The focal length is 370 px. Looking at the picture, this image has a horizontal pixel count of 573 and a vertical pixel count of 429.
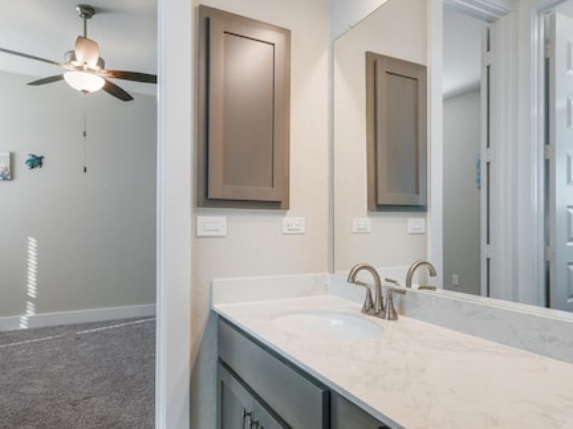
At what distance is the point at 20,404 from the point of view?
7.54 ft

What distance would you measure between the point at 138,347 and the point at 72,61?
8.19 ft

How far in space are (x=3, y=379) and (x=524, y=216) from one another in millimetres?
3436

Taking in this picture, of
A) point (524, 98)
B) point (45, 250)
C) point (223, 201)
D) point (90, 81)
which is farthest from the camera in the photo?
point (45, 250)

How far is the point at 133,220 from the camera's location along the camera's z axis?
449 cm

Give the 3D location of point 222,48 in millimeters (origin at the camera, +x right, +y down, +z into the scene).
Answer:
(-276, -701, 1615)

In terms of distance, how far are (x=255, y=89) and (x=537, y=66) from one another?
104 centimetres

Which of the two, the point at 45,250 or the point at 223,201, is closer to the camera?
the point at 223,201

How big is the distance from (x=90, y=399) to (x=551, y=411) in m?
2.63

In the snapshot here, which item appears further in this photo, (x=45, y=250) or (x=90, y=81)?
(x=45, y=250)

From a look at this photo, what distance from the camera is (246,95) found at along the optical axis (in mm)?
1662

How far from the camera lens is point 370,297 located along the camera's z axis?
1.47m

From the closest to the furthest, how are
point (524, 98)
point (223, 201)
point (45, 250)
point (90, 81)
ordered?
point (524, 98) → point (223, 201) → point (90, 81) → point (45, 250)

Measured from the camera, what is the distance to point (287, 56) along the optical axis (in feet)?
5.80

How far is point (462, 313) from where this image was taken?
48.1 inches

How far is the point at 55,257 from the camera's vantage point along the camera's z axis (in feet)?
13.1

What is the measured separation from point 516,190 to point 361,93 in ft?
2.85

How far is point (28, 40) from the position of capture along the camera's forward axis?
10.8 feet

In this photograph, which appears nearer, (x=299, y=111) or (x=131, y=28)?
(x=299, y=111)

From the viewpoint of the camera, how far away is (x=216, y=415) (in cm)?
155

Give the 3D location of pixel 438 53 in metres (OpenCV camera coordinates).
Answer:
(0.56, -0.60, 1.45)

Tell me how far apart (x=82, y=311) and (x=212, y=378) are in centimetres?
322

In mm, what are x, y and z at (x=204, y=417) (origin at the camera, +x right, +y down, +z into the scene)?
(-353, 879, 1556)
